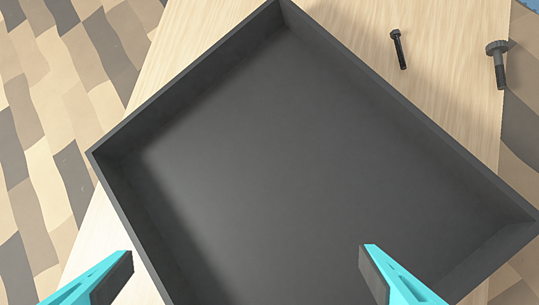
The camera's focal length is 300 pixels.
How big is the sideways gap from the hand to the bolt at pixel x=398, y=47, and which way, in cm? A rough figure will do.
12 cm right.
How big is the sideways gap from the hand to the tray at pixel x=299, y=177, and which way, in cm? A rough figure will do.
4 cm right.
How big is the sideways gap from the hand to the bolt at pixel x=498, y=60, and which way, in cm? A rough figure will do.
19 cm right.
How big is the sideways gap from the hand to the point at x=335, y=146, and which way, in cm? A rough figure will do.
6 cm right.
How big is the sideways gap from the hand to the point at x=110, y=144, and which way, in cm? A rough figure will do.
13 cm left.
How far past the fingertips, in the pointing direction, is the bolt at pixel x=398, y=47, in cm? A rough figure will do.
16 cm.
